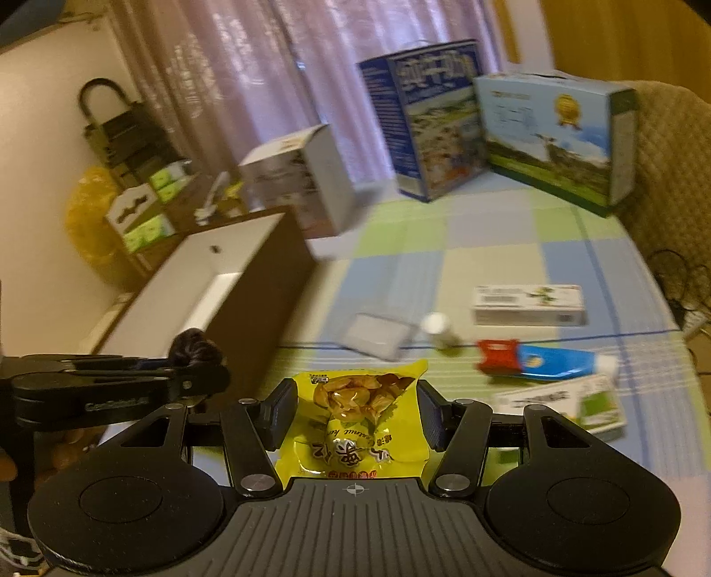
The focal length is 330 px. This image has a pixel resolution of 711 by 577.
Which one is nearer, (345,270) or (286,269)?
(286,269)

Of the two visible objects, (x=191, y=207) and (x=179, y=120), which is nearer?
(x=191, y=207)

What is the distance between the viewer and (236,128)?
60.20 inches

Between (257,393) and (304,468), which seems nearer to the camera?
(304,468)

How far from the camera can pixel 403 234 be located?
1.754 ft

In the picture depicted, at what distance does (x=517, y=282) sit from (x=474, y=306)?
88mm

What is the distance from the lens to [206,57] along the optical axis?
1218mm

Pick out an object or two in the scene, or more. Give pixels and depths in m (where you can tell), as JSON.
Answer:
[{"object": "green-and-white carton", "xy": [560, 406]}, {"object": "yellow snack bag", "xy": [356, 422], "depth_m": 0.125}]

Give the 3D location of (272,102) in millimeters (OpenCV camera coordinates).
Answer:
(-415, -1015, 1395)

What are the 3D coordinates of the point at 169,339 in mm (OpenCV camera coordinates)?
(-331, 58, 521)

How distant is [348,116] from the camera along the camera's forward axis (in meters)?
1.387

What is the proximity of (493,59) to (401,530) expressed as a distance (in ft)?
4.961

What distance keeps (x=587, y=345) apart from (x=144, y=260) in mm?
1563

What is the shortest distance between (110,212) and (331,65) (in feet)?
3.988

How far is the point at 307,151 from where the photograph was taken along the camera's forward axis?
492 millimetres

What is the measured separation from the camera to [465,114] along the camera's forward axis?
52.0cm

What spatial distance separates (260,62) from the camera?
1.228 metres

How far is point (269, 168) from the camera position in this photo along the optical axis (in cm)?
52.1
